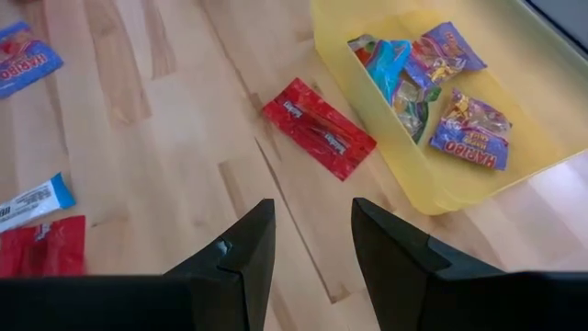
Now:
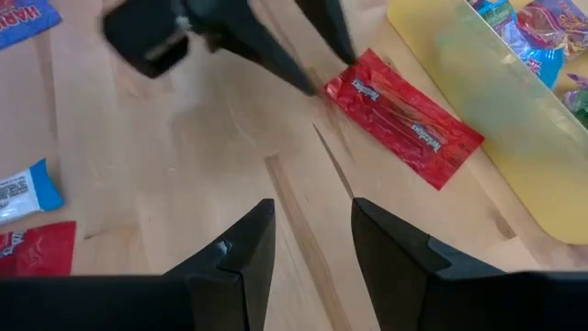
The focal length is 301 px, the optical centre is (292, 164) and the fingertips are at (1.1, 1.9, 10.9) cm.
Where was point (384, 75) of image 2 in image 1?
[308, 97]
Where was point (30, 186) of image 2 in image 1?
[52, 192]
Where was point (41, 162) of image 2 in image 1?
[58, 174]
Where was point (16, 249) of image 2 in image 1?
[46, 235]
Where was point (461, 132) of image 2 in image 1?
[362, 138]
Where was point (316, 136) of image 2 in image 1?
[256, 146]
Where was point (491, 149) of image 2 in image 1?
[383, 150]
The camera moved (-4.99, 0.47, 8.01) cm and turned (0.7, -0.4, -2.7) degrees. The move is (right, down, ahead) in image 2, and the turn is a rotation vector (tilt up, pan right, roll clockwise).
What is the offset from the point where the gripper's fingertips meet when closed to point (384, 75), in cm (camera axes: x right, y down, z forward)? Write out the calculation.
In image 1: (308, 97)
Lens distortion: small
With the camera's turn undone = (308, 97) rotated by (-0.7, 0.4, 2.7) degrees = (313, 102)
Shift in x = 313 - 384 = -71 px
Pixels from centre = 313 - 292 = 21 px
Depth = (focal length * move right - pixels from centre * move ahead) / shift = (301 * (-4.99) - 21 * 8.01) / (-71) = (-1501.99 - 168.21) / (-71) = -1670.2 / (-71) = 23.5 cm
Right of the camera = (x - centre x) * depth / focal length = (384 - 292) * 23.5 / 301 = 7.2 cm
Down from the camera = (y - centre y) * depth / focal length = (75 - 164) * 23.5 / 301 = -6.9 cm
From the fingertips = (right, down, depth) - fingertips = (7.2, -6.9, 23.5) - (1.1, 1.9, 10.9) = (6.1, -8.8, 12.6) cm
Between the fingers? no
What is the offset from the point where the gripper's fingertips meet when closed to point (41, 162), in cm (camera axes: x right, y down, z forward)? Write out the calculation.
In image 1: (58, 174)
Lens distortion: small, but there's too little parallax to triangulate reliably
Depth: about 19.1 cm
Right of the camera: about -16.2 cm
Down from the camera: about -0.1 cm
From the fingertips = (right, down, depth) - fingertips = (-16.2, -0.1, 19.1) - (1.1, 1.9, 10.9) = (-17.3, -2.0, 8.2) cm
Between the fingers? no
